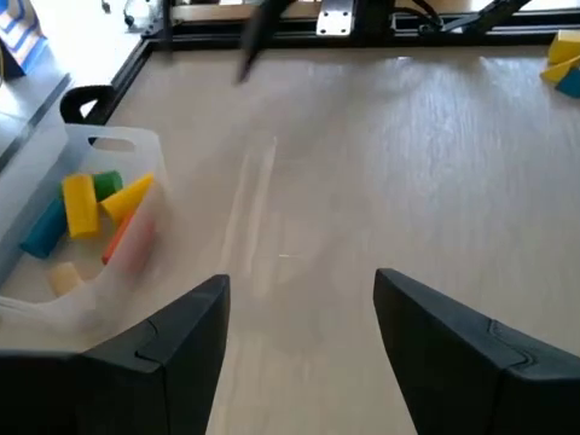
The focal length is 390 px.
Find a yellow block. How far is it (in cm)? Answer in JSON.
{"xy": [82, 213], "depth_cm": 38.6}
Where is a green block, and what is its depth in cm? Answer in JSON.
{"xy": [109, 183], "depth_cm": 41.5}
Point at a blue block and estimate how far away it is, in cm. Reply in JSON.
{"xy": [579, 83], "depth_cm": 46.0}
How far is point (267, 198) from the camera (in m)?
0.422
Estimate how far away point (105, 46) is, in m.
2.601
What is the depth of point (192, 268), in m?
0.377
